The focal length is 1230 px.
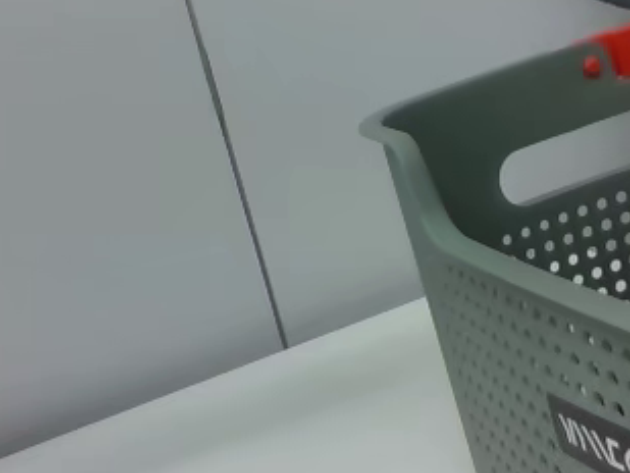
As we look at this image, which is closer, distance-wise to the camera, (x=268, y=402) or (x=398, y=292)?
(x=268, y=402)

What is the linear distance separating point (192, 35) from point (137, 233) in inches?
5.47

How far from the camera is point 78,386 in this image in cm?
83.9

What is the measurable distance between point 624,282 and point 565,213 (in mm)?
45

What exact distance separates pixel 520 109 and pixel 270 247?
326 millimetres

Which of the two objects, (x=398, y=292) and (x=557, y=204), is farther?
(x=398, y=292)

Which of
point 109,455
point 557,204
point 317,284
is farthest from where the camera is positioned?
point 317,284

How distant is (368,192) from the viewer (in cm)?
88.3

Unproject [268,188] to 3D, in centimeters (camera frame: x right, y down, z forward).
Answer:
(-3.3, -3.3, 85.8)

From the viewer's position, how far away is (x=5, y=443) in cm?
82.6

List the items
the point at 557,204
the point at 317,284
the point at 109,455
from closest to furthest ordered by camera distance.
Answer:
1. the point at 557,204
2. the point at 109,455
3. the point at 317,284

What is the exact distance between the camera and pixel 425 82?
2.892ft

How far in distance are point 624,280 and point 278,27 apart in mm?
333

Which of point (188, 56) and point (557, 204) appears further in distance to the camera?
point (188, 56)

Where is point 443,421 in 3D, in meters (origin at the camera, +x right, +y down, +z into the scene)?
(0.071, 0.102, 0.692)

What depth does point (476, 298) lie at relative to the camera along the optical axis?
0.46m

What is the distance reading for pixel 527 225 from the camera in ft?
1.93

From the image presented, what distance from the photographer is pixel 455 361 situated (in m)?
0.52

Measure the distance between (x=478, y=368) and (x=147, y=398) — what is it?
0.41 meters

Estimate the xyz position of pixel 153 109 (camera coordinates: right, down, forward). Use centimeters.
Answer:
(-10.8, -8.6, 82.1)

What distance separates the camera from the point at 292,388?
0.79 metres

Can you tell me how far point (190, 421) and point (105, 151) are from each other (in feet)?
0.61

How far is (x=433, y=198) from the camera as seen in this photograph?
0.47 m
